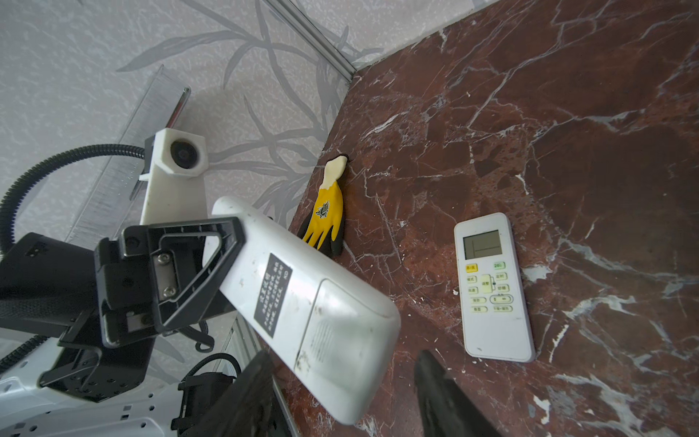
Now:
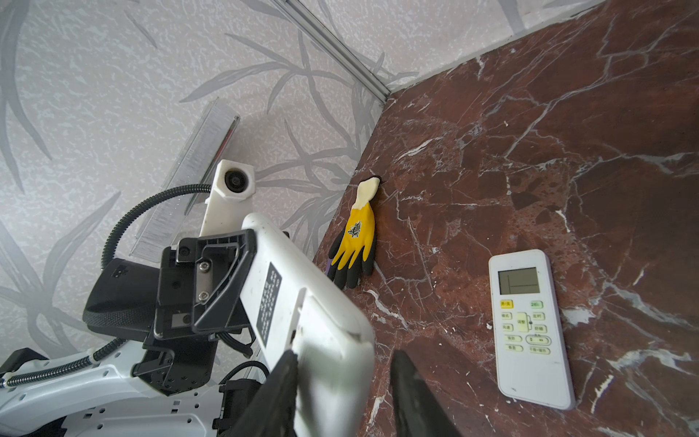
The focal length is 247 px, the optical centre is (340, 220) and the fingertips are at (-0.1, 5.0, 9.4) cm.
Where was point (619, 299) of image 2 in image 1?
[573, 253]
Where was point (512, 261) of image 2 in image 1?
[476, 226]
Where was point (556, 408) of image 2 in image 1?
[518, 361]
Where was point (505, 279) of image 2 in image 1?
[470, 244]
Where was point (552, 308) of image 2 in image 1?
[513, 268]
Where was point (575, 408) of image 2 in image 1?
[535, 359]
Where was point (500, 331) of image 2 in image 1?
[465, 295]
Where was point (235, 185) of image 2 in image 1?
[183, 159]
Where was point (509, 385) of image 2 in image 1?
[475, 345]
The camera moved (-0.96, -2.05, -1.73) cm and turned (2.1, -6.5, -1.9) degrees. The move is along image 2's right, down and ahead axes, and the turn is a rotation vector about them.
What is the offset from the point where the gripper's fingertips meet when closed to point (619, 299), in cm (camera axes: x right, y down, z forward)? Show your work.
In image 1: (573, 253)
Lens distortion: small, but non-square pixels can throw off triangulation
Depth by eye ≈ 20.7 cm
Right of the camera ≈ 23.5 cm
Down from the camera ≈ 6.2 cm
Offset = (right, down, depth) − fingertips = (23.5, 6.2, 20.7) − (-0.1, 5.0, 9.4) = (23.6, 1.2, 11.3) cm
Between the fingers? no
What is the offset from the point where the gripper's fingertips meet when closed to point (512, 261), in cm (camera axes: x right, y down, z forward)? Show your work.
In image 1: (476, 226)
Lens distortion: small, but non-square pixels can throw off triangulation
Depth by eye ≈ 26.8 cm
Right of the camera ≈ 18.8 cm
Down from the camera ≈ 4.2 cm
Offset = (right, down, depth) − fingertips = (18.8, 4.2, 26.8) − (-0.1, 5.0, 9.4) = (18.9, -0.8, 17.4) cm
Between the fingers? no
